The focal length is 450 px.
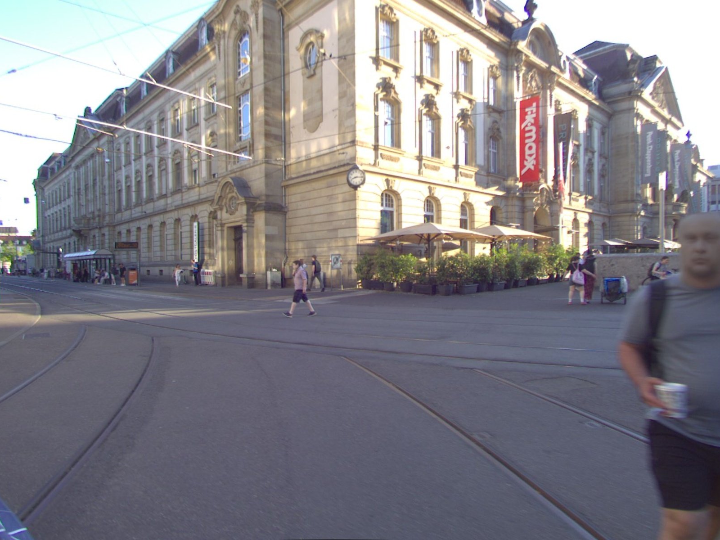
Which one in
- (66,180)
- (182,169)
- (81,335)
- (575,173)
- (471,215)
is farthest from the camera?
(66,180)

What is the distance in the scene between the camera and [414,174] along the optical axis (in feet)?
85.4

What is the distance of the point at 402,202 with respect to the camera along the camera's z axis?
1009 inches

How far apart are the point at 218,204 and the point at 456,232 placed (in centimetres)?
1549

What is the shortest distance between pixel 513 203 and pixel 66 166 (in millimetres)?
66937

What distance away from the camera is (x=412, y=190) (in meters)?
26.2

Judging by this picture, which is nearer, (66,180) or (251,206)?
(251,206)

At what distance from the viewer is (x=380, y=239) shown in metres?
24.2

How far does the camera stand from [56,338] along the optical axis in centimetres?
921

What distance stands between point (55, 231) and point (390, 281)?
7699 cm

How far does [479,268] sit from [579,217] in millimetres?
28696

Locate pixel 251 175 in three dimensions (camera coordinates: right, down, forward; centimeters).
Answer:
(-674, -568, 2756)

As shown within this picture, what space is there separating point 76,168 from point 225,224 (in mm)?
45227

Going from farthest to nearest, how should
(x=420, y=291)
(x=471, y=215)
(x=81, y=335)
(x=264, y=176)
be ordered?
1. (x=471, y=215)
2. (x=264, y=176)
3. (x=420, y=291)
4. (x=81, y=335)

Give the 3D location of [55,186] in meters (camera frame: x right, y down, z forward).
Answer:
(-52.45, -13.97, 74.73)

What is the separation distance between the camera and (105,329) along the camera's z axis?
1053cm

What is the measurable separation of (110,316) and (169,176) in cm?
2839

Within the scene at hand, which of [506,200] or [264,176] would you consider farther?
[506,200]

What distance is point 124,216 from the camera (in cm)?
4764

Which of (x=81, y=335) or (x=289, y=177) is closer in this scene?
(x=81, y=335)

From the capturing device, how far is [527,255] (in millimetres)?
22207

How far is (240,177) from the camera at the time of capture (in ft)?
92.2

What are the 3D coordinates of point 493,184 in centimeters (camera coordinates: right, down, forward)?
(948, -590, 3248)
